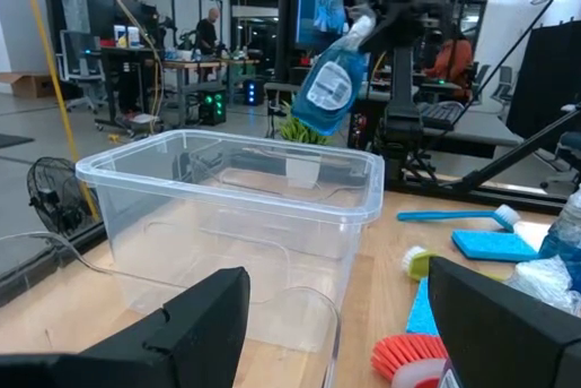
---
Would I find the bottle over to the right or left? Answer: right
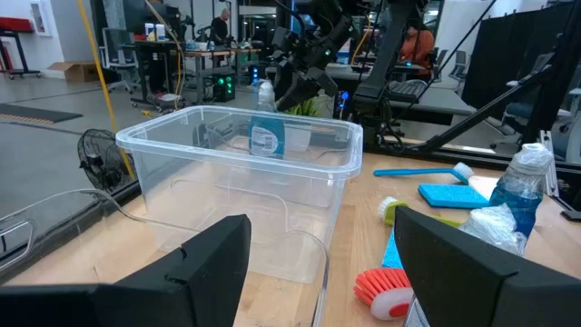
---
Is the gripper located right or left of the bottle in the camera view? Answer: left
